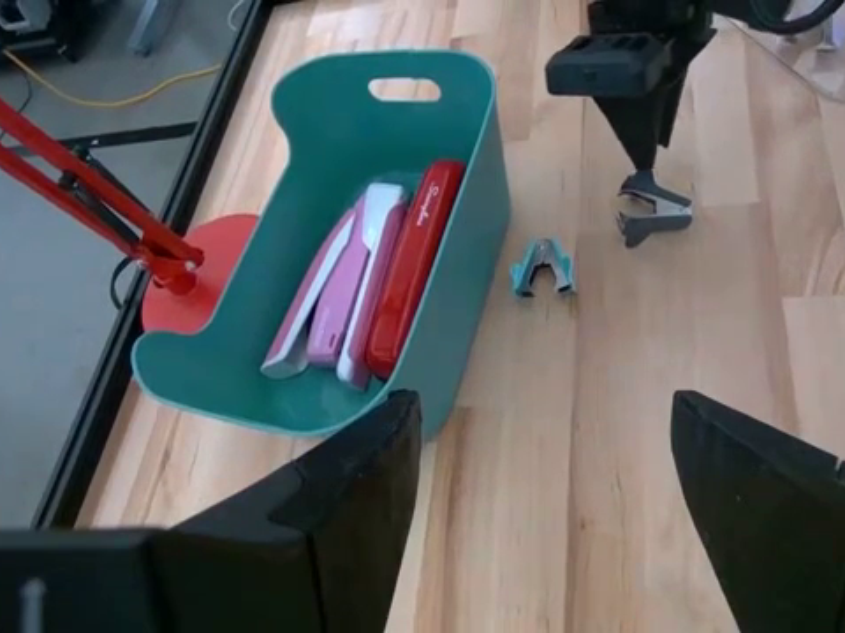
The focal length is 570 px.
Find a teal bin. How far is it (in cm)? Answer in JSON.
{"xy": [363, 139], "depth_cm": 47.2}
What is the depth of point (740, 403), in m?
0.36
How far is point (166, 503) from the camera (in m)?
0.43
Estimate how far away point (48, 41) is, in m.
2.43
